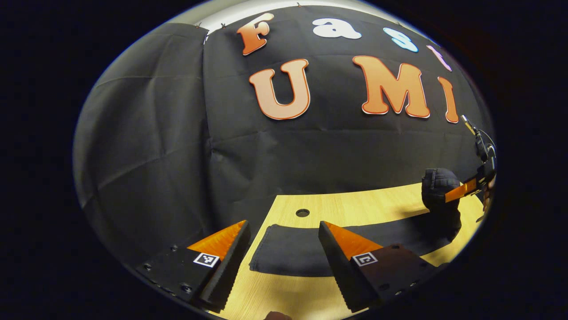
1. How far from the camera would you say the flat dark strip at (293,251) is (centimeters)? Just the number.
35
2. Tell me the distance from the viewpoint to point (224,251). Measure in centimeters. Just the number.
8
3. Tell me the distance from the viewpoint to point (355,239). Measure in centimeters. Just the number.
10
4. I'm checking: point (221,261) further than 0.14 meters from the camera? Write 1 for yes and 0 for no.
0
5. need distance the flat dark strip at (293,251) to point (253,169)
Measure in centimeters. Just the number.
53
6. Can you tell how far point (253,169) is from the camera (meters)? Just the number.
0.77
